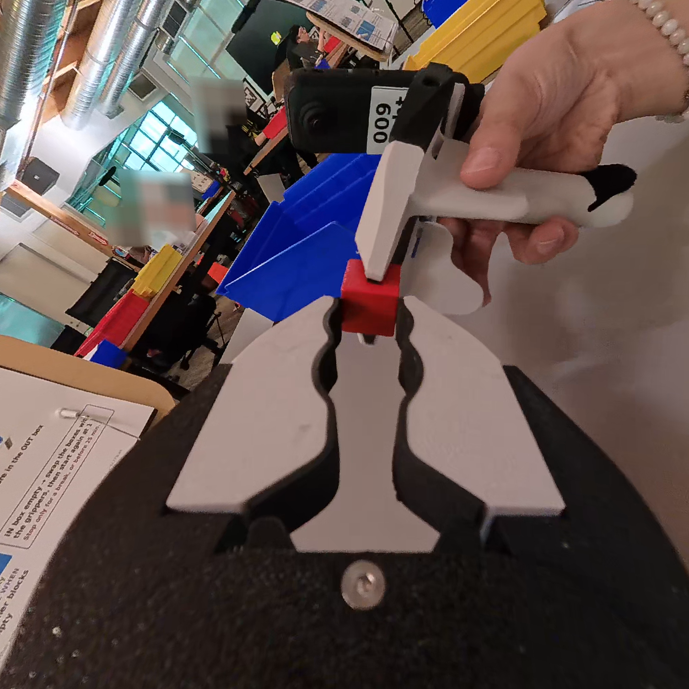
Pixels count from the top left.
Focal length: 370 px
1. Depth estimate for the stacked blue plastic bins at column 288, row 273, please. Report lengths in centimetres. Leave out the unit.
45.7
2. From the camera, how far is the spot at pixel column 638, row 140 (centimetres)? Leave out the unit.
26.9
3. The small red plastic cube at column 366, row 307: less than 7.2 cm from camera?
No
4. Tell me the distance between the camera and the spot at pixel column 16, row 340. Report lengths in centimetres. Leave out the unit.
41.2
5. What's the z-distance of the spot at pixel column 330, row 346 from the camera (centimetres)? Leave out the unit.
10.1
6. Let me know the depth of the spot at pixel column 650, row 139. Report lengths in centimetres. Leave out the unit.
26.2
7. Taking depth into account, what's the distance between the small red plastic cube at column 366, row 307 and the stacked blue plastic bins at column 288, row 273 (centimetres)? Leave out the unit.
34.2
8. Out of the spot at pixel column 431, row 2 and the spot at pixel column 15, row 83, which is closer in?
spot at pixel column 431, row 2
